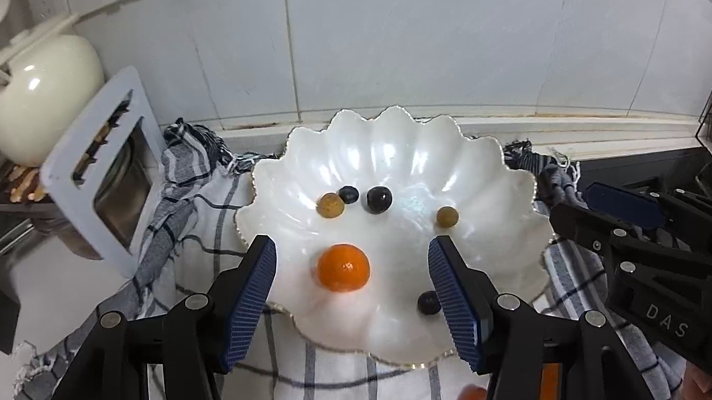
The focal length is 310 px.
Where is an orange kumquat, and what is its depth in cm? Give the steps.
Location: (344, 267)
Edge pixels: (314, 268), (370, 268)
Apparent span = 370 - 314 = 56 px
True span ≈ 4.8 cm
Depth = focal length · true span / apparent span = 310 · 4.8 / 56 = 26.6 cm
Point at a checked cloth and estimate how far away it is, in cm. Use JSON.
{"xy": [335, 391], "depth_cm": 20.3}
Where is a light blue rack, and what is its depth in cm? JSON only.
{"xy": [105, 166], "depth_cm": 23.2}
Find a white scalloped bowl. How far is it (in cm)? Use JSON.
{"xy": [458, 150], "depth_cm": 35.4}
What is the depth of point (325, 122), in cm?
39.8
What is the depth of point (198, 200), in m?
0.330
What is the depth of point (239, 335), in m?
0.073
